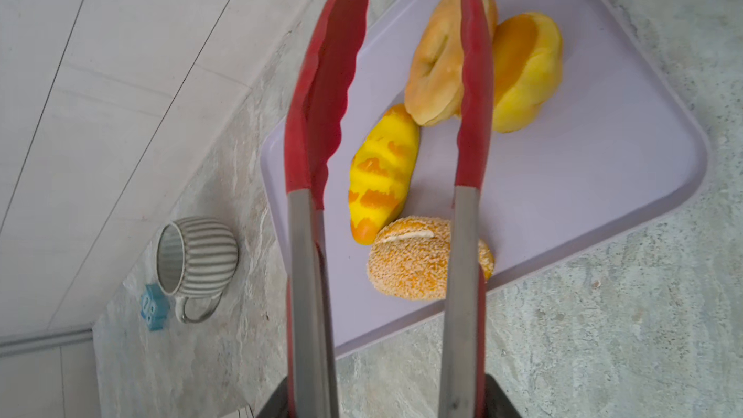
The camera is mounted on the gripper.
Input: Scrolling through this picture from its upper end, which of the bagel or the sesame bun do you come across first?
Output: the bagel
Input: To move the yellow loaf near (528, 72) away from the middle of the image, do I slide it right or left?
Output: right
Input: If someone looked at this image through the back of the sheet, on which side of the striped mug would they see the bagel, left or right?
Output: left
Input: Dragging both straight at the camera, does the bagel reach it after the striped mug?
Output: no
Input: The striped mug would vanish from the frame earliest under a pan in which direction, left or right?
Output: right
